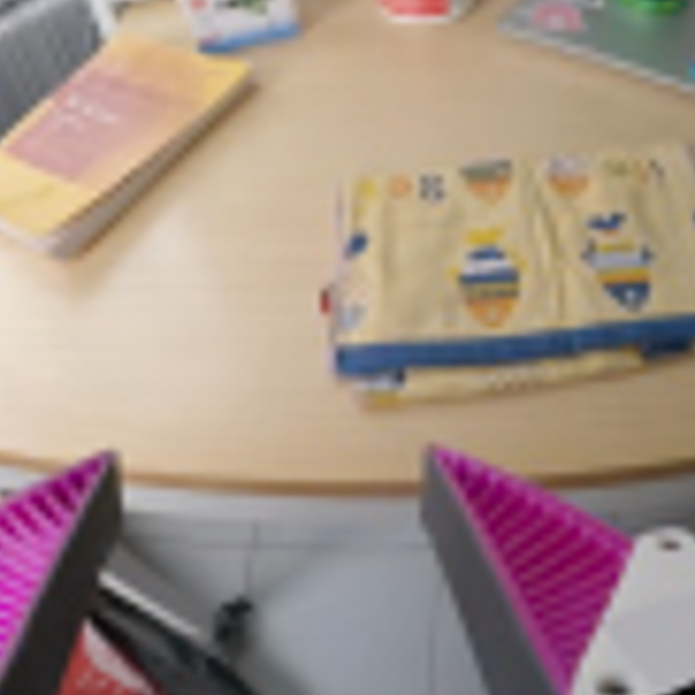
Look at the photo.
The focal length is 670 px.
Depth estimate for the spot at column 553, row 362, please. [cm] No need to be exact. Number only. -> 34
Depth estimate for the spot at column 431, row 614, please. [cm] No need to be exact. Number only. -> 95
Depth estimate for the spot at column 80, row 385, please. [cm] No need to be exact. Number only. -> 38
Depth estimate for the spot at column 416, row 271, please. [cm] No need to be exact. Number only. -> 40
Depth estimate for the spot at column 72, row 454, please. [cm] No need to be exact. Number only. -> 35
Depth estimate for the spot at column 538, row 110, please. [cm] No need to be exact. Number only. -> 48
